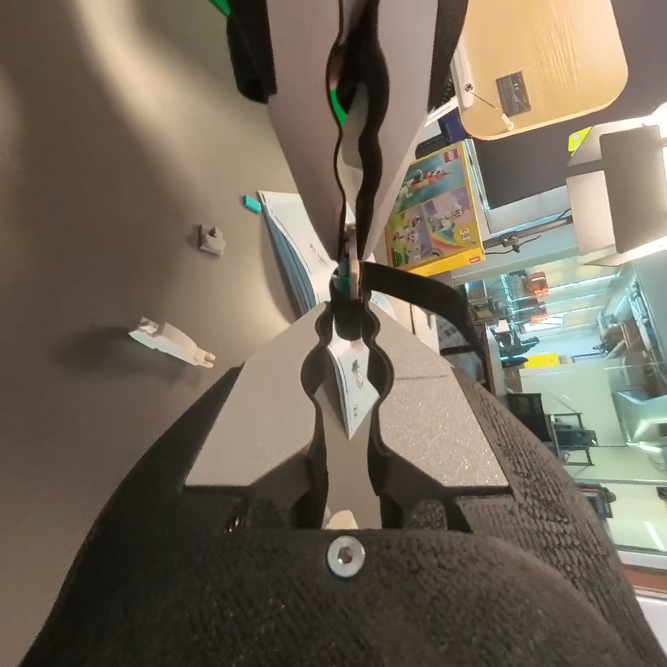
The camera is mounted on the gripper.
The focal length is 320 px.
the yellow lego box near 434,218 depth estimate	49.0 centimeters
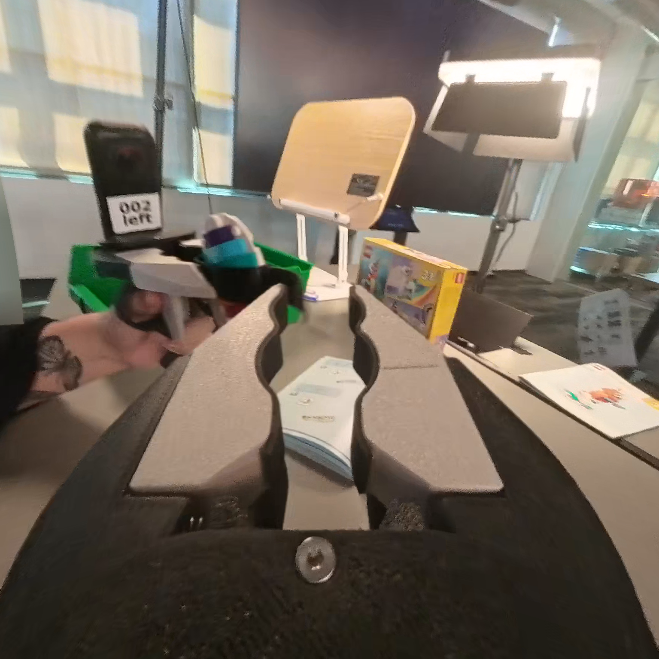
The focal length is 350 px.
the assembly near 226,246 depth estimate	17.2 centimeters
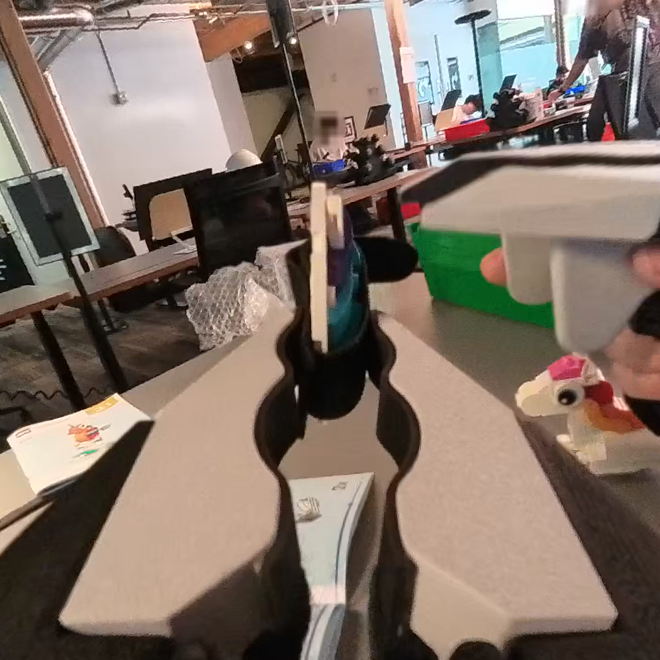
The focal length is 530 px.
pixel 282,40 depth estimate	330.9 centimeters
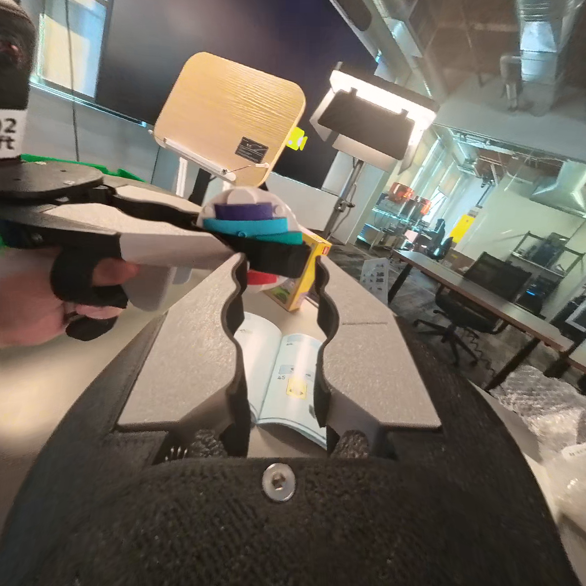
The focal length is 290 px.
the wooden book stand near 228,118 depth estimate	61.3 centimeters
